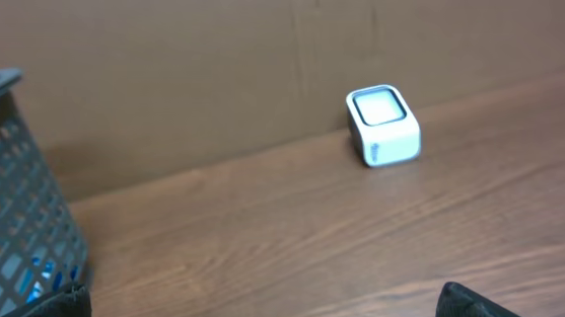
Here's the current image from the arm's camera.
| left or right the basket at <9, 248> | left |
